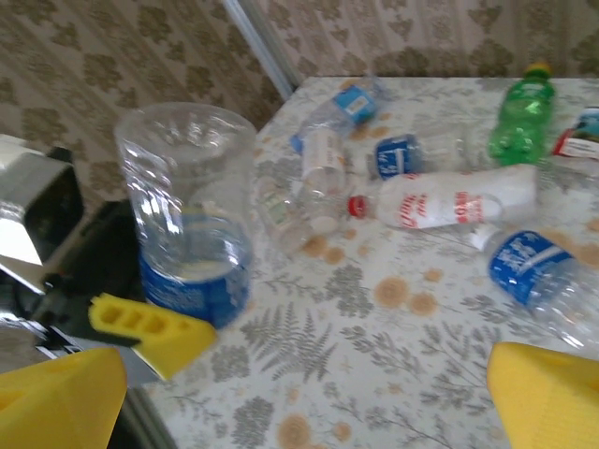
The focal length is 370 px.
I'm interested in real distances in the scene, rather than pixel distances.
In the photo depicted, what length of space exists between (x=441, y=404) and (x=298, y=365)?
0.559 feet

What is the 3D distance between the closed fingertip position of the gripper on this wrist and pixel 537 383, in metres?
0.051

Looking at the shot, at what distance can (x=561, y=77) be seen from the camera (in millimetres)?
527

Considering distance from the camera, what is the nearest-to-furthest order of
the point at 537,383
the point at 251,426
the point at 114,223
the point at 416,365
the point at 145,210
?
the point at 537,383
the point at 145,210
the point at 114,223
the point at 416,365
the point at 251,426

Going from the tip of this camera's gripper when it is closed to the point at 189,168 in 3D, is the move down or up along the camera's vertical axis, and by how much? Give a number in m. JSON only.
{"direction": "up", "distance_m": 0.060}

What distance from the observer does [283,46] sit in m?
0.855

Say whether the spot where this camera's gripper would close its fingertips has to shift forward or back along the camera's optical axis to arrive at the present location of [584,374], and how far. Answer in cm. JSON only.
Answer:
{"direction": "back", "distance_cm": 2.2}

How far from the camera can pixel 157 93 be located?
0.743 meters

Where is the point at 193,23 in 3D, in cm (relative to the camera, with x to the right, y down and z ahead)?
(-22.7, -41.7, 75.4)

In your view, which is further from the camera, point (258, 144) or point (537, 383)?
point (258, 144)

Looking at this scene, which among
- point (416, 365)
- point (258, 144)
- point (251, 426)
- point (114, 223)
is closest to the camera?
point (114, 223)

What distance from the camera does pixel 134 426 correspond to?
1.640ft

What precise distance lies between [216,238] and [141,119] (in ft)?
0.217

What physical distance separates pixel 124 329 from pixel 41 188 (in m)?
0.079

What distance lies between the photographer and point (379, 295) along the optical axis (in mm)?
451

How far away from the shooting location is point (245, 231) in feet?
0.641

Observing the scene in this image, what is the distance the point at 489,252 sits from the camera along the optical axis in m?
0.373

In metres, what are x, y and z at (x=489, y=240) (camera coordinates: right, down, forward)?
(0.192, 0.017, 0.373)

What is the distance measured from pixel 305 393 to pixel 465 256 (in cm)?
24.5

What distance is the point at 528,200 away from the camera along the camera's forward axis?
0.379 meters

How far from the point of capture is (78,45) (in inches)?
24.97

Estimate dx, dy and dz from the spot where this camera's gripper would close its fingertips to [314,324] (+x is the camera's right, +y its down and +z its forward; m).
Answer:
(0.015, 0.093, 0.378)

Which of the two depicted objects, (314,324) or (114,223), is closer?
(114,223)

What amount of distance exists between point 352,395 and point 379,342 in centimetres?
6.4

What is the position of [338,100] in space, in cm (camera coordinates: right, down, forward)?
(6.6, -22.5, 66.5)

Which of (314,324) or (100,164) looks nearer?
(314,324)

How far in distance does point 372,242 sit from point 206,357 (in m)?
0.289
